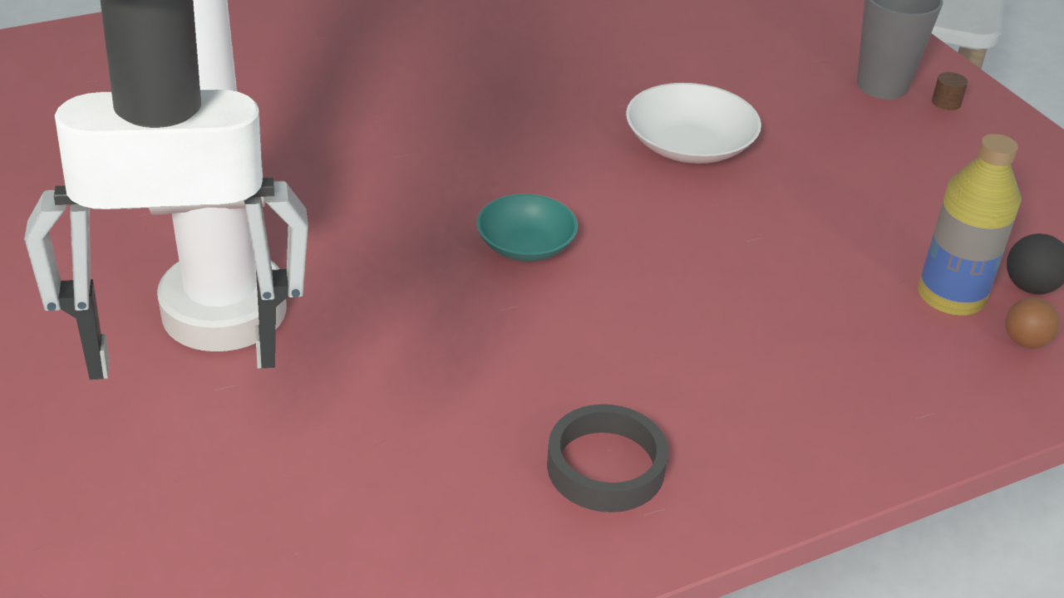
For the ball at pixel (1036, 263) and the cylinder at pixel (949, 90), which is farther from the camera?
=> the cylinder
Which is the closer of the two, the spot at (740, 0) or the bowl at pixel (693, 122)?
=> the bowl at pixel (693, 122)
Estimate the distance from the camera to the spot at (809, 515).
=> 1.04 metres
